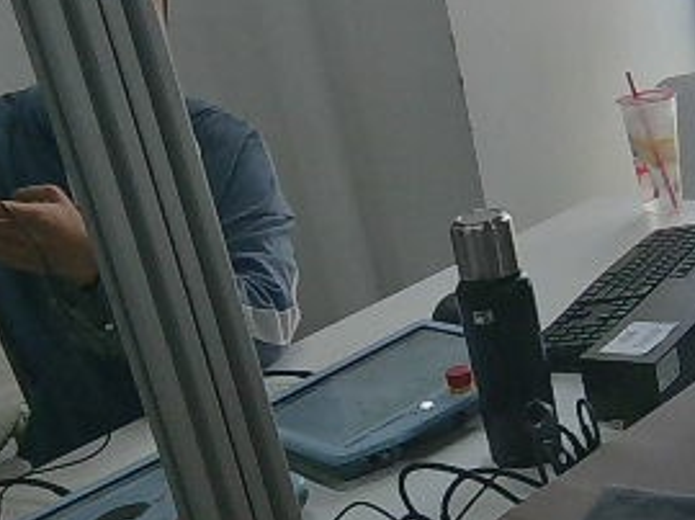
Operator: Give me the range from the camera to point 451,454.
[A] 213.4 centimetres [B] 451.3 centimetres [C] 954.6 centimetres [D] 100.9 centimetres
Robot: D
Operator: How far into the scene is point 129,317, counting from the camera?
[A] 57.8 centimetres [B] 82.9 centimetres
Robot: A
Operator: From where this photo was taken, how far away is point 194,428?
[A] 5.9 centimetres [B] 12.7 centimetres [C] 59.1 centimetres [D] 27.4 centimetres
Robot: C
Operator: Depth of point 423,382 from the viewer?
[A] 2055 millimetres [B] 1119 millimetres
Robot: B
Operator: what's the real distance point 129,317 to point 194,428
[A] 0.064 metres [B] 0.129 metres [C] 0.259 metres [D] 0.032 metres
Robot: A
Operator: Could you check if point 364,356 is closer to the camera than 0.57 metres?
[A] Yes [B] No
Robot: B
